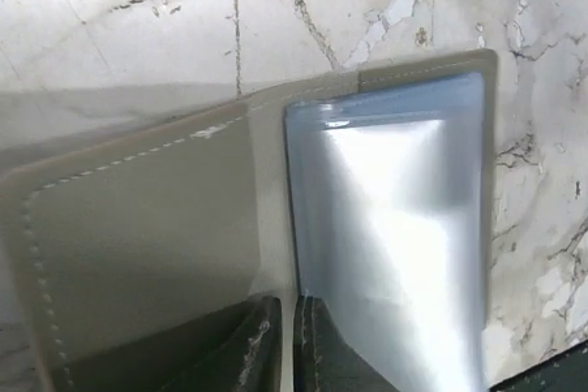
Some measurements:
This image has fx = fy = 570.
Estimate how far the grey card holder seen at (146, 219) sits to the left or right of the gripper tips. Round it. Spell it out.
Answer: Left by three centimetres
